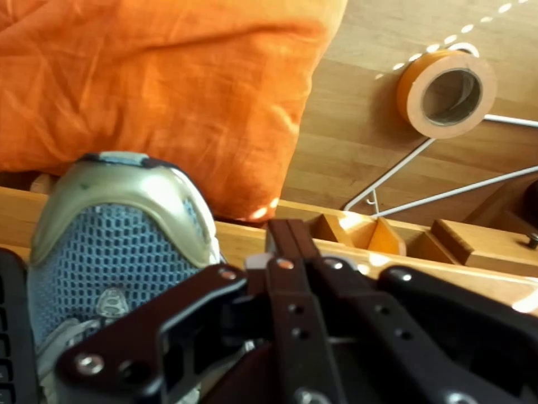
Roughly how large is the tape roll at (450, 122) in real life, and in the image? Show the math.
True span ≈ 12.3 cm
Edge pixels: (446, 50), (446, 138)
Span in the image = 138 − 50 = 88 px
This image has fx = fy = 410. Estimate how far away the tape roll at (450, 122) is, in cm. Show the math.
Depth = focal length × true span ÷ span in the image = 410 × 12.3 ÷ 88 = 57.3 cm
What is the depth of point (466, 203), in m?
0.702
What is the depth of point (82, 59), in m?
0.354
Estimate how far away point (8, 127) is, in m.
0.384
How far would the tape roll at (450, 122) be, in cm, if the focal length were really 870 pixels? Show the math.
Depth = focal length × true span ÷ span in the image = 870 × 12.3 ÷ 88 = 121.6 cm
